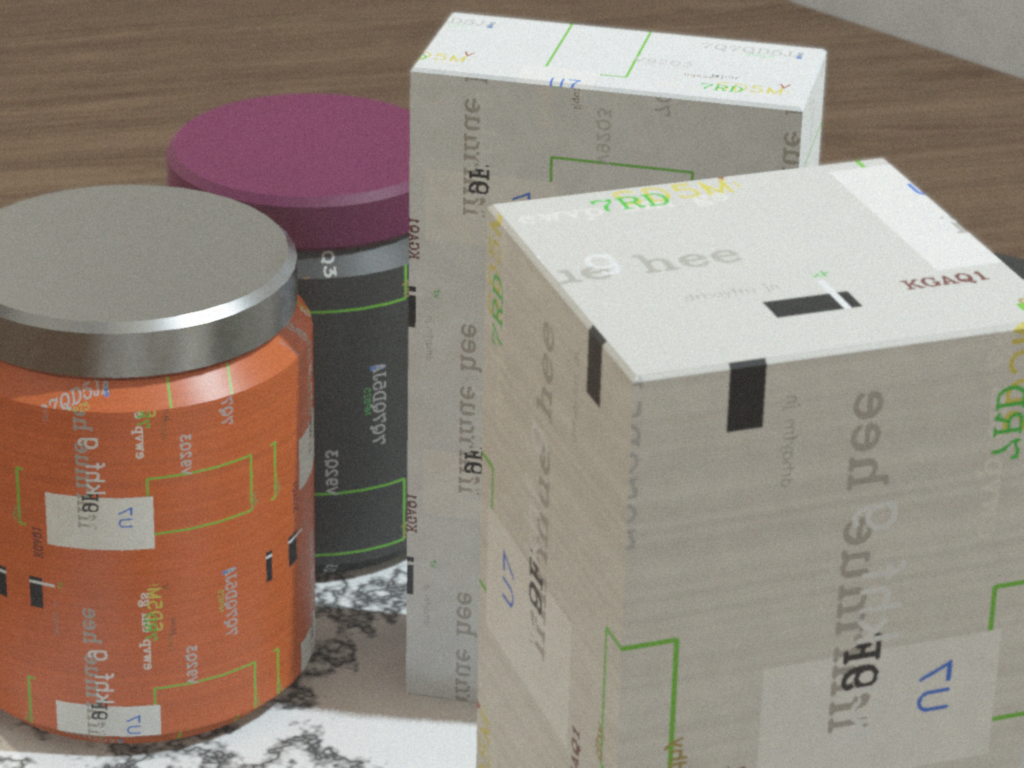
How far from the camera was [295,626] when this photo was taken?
2.489ft

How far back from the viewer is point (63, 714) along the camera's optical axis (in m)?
0.740

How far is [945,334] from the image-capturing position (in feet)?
1.592

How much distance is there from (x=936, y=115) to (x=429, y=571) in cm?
299.6

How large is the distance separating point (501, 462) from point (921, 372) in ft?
0.280

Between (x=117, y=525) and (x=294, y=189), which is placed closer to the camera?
(x=117, y=525)

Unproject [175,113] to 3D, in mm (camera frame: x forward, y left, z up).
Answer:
(3635, 393, 316)

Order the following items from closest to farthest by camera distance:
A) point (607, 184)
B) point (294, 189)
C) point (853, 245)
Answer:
point (853, 245)
point (607, 184)
point (294, 189)

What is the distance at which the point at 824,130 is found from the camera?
3.631 meters

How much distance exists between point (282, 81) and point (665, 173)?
307.2cm

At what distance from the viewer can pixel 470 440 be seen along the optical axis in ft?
2.410

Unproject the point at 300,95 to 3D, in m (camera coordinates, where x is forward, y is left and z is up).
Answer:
(0.834, 0.057, 0.077)

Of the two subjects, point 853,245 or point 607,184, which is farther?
point 607,184

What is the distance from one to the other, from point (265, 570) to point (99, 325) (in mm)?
79

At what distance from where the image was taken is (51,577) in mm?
724

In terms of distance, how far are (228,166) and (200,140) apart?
0.062 ft

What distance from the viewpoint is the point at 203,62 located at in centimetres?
378.4

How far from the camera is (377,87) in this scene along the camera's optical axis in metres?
3.723

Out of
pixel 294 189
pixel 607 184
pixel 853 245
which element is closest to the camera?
pixel 853 245

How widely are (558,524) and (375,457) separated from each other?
0.296 meters

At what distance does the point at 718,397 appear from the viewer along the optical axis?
47.5 cm

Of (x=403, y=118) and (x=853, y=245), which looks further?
(x=403, y=118)

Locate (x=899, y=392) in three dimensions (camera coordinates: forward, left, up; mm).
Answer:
(486, -61, -1)
